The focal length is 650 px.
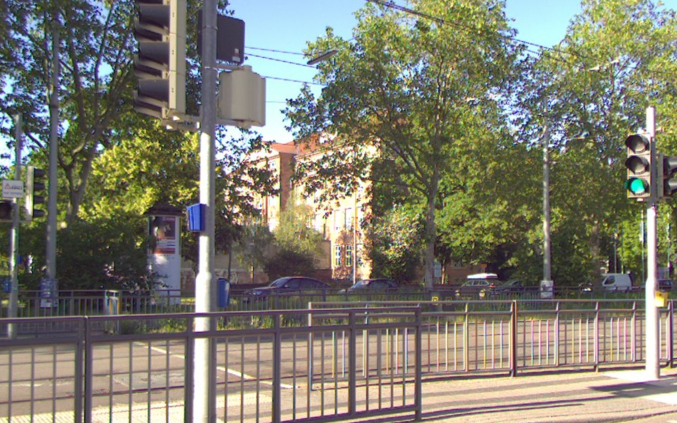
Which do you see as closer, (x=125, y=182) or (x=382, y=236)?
(x=125, y=182)

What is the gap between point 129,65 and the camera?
5.27 metres

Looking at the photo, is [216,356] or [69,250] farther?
[69,250]

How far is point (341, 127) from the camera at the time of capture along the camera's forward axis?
33.7 metres

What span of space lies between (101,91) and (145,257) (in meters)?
5.92

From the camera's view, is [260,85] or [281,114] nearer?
[260,85]

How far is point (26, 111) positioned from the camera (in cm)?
2355

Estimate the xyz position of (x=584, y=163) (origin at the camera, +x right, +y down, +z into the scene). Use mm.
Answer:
(13397, -2524, 36744)

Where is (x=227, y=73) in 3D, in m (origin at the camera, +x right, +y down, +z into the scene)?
(-0.86, -1.01, 5.02)

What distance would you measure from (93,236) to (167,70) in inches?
745

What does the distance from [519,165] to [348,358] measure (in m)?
34.6

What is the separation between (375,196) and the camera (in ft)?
109

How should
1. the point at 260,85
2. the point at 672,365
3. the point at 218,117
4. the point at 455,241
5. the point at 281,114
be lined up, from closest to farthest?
the point at 218,117 < the point at 260,85 < the point at 672,365 < the point at 281,114 < the point at 455,241

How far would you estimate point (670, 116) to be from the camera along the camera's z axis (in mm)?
37128

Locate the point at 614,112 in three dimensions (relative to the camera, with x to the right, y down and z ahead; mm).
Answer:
(15793, -5405, 38725)

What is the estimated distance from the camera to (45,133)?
23830mm

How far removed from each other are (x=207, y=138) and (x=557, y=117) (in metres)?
41.5

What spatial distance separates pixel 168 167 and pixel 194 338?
37747mm

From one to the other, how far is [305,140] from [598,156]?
16428 millimetres

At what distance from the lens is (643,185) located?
8.87 metres

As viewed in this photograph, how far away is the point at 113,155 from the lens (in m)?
38.6

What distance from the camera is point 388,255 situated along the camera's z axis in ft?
175

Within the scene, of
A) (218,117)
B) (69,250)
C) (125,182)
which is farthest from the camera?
(125,182)
